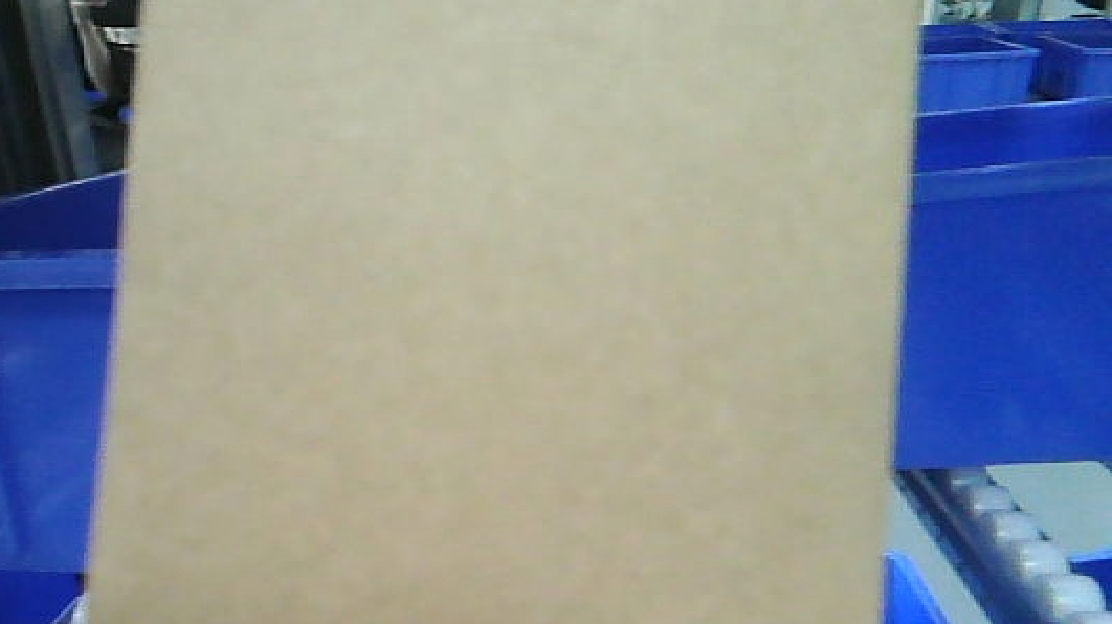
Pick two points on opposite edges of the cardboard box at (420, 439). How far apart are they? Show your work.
Physical span ≈ 5.8 cm
Opposite edges: (107, 419), (891, 470)
Span in pixels = √((891 − 107)² + (470 − 419)²) = 786 px
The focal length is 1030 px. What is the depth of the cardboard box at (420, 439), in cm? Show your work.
Depth = focal length × physical span ÷ span in pixels = 1030 × 5.8 ÷ 786 = 7.6 cm
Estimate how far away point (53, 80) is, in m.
0.897
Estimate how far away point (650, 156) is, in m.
0.075
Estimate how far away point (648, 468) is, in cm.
7.4
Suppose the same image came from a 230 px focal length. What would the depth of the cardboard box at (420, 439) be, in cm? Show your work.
Depth = focal length × physical span ÷ span in pixels = 230 × 5.8 ÷ 786 = 1.7 cm
